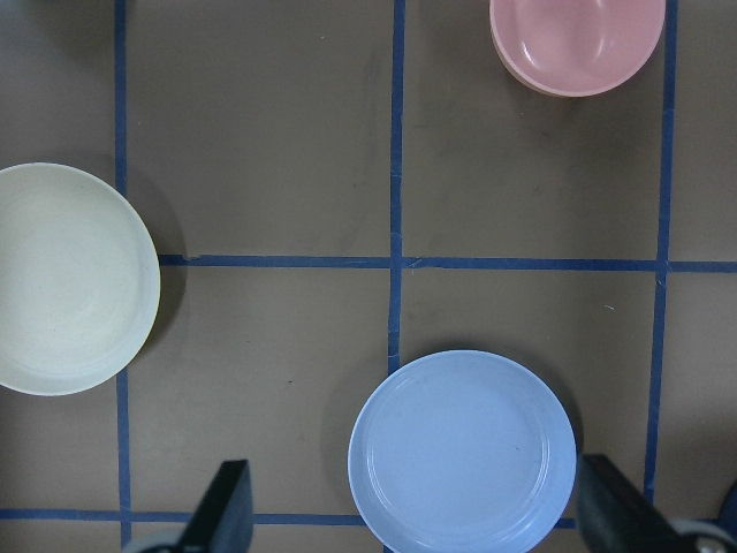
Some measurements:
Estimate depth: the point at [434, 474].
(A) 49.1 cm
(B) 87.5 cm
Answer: A
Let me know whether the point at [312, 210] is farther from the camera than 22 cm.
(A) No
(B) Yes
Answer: B
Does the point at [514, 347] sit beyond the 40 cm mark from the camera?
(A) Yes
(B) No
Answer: A
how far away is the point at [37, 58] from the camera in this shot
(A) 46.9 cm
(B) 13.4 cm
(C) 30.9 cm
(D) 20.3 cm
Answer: A
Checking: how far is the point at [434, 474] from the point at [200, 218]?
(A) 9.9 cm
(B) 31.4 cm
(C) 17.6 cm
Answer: B
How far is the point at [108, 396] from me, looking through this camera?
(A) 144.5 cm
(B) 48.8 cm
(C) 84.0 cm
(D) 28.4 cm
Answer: B
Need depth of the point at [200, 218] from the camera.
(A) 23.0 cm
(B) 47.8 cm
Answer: B
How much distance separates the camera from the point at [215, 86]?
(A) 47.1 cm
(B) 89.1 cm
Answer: A
